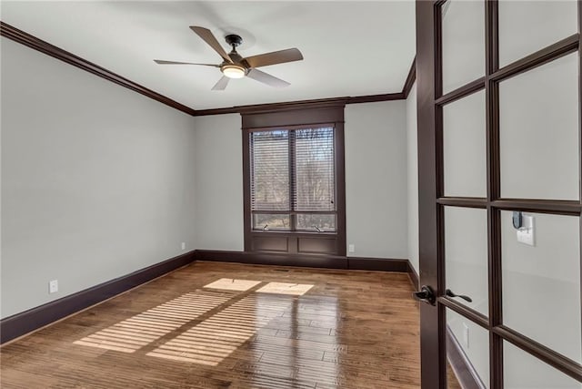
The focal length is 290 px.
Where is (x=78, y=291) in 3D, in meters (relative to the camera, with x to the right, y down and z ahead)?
(-2.26, 1.03, 3.04)

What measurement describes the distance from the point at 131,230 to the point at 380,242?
3520mm

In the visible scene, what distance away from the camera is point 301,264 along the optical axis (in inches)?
183

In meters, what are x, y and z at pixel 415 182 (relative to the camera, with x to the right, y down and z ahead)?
(1.52, -0.14, 3.49)

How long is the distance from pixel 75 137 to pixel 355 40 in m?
3.02

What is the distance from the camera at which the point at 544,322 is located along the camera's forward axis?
28.6 inches

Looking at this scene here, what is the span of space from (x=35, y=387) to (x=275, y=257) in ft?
10.6

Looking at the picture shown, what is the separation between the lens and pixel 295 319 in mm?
2762

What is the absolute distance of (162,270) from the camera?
14.0ft

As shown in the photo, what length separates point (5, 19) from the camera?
2299 millimetres

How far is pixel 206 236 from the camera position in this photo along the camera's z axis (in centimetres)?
511

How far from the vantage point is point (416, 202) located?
3.47 meters

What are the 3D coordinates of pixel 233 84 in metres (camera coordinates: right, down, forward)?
(-0.76, -1.45, 3.77)

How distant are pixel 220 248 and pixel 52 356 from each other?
293 cm

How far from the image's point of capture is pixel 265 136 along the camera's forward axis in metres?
4.84

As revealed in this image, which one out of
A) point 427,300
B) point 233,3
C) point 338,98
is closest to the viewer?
point 427,300

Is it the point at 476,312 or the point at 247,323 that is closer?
the point at 476,312

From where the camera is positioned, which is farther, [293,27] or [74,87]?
[74,87]

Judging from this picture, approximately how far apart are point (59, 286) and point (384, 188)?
13.5ft

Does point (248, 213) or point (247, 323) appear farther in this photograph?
point (248, 213)

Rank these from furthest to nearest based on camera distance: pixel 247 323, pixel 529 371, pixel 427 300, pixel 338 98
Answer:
pixel 338 98 → pixel 247 323 → pixel 427 300 → pixel 529 371

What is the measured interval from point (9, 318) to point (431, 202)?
3380mm

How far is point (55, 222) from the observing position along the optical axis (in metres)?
2.83
